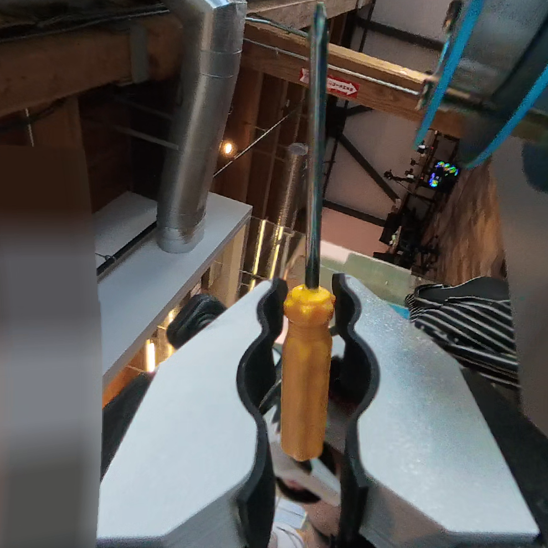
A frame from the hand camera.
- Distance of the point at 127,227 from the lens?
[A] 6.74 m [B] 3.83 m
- B
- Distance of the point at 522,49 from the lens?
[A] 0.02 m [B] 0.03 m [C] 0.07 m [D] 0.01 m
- C
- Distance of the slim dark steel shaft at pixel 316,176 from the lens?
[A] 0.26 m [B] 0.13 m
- B
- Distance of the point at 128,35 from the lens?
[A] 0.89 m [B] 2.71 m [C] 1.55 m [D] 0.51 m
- B
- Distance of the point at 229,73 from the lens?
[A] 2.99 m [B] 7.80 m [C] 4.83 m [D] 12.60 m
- A
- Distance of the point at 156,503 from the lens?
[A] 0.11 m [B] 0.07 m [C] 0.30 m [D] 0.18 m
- B
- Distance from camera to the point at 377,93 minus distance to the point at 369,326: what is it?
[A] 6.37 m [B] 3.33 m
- B
